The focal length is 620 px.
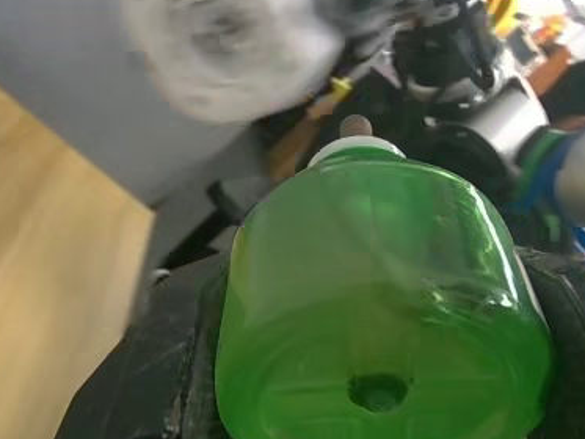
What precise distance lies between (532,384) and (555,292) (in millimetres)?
11

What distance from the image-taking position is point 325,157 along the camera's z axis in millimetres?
100

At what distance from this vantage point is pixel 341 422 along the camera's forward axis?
0.07 metres

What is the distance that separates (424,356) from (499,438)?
19 mm

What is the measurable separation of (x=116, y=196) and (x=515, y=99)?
1.363ft

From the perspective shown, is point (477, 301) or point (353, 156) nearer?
point (477, 301)

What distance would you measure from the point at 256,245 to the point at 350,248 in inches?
0.56

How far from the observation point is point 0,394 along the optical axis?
0.36 meters

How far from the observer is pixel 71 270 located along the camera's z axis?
490mm

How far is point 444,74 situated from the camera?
344mm

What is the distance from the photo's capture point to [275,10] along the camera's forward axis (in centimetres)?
14.3

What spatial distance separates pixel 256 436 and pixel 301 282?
21 mm

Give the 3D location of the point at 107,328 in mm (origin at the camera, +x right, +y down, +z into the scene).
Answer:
(-142, 84, 478)

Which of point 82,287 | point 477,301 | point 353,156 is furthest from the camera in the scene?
point 82,287

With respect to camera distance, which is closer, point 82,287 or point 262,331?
point 262,331

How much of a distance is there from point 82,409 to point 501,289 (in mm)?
46

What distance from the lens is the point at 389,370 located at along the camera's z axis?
68 millimetres

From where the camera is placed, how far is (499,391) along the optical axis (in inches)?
2.75

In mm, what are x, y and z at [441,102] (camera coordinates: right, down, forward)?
(87, -68, 355)

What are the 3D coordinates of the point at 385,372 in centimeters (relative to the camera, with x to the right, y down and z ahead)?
(1.0, 1.7, 6.8)

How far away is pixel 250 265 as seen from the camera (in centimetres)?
7.5

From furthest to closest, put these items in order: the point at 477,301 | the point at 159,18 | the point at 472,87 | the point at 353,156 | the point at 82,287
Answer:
the point at 82,287 > the point at 472,87 > the point at 159,18 > the point at 353,156 > the point at 477,301
